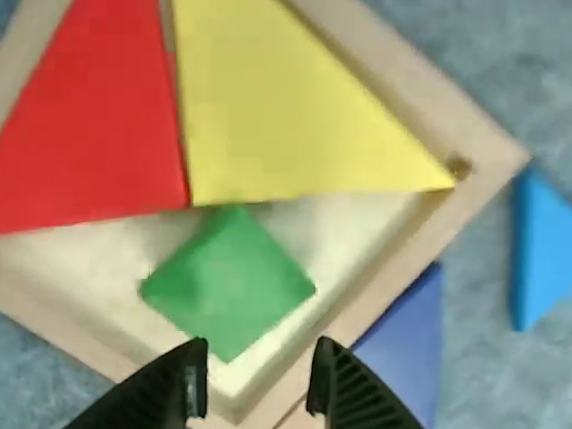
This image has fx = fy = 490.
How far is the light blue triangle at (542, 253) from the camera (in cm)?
14.1
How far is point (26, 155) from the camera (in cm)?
12.4
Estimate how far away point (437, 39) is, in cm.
12.3
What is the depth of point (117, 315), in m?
0.148
